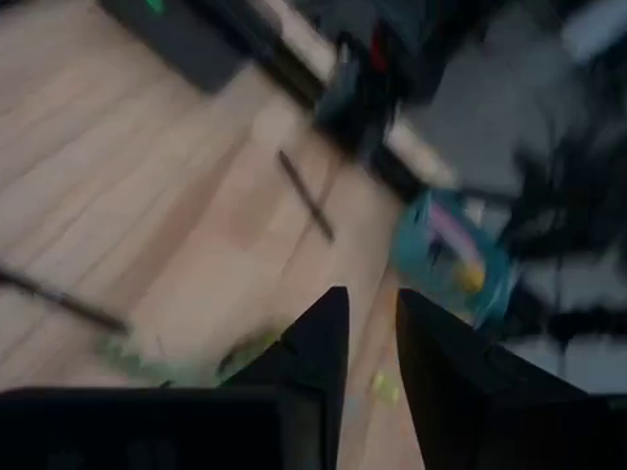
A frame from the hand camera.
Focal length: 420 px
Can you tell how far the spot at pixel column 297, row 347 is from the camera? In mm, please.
That's 73 millimeters.
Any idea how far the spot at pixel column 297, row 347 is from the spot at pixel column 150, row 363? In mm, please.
It's about 358 millimeters.
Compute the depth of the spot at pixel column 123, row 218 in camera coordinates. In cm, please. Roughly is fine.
Its depth is about 43 centimeters.
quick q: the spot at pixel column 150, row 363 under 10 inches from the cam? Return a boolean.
False
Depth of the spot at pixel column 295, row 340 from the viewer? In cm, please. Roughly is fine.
About 8 centimeters.
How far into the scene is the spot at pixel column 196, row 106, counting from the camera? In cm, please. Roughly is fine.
Its depth is about 54 centimeters.
